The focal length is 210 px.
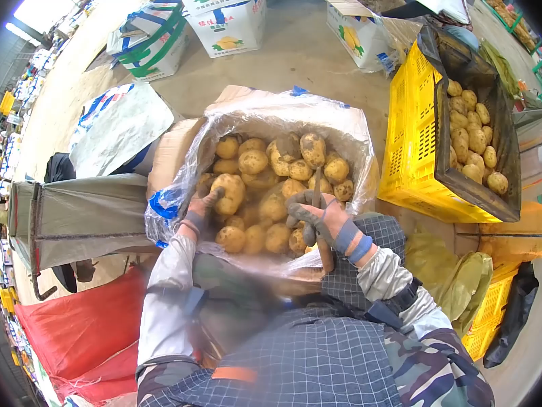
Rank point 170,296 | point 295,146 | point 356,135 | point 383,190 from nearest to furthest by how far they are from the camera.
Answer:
point 170,296 < point 356,135 < point 295,146 < point 383,190

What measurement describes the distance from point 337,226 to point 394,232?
0.15 meters

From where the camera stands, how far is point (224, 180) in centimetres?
51.0

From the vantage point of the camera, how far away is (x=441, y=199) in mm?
470

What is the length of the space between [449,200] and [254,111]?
618 millimetres

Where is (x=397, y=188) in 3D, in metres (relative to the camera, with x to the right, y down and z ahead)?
(0.399, -0.048, 0.570)

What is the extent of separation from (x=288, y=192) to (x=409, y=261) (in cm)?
46.8

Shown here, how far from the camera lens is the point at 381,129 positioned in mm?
1084

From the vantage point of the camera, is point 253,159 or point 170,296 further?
point 253,159

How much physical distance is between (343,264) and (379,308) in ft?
0.41

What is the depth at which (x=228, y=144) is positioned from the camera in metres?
0.62

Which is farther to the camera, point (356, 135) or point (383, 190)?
point (383, 190)

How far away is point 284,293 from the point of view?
1.637 ft

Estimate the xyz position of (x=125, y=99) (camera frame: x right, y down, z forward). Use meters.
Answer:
(-0.581, -0.417, 0.605)

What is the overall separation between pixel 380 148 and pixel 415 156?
0.72 metres

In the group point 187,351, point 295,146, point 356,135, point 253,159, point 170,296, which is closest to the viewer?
point 187,351

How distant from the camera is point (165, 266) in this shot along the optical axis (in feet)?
1.20

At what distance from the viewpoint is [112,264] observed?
38.04 inches

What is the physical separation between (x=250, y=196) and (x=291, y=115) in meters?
0.30

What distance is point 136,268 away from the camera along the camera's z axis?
0.90 meters

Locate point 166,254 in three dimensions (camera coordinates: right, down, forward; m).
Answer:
(-0.226, 0.108, 0.401)

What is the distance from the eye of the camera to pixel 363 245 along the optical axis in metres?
0.30
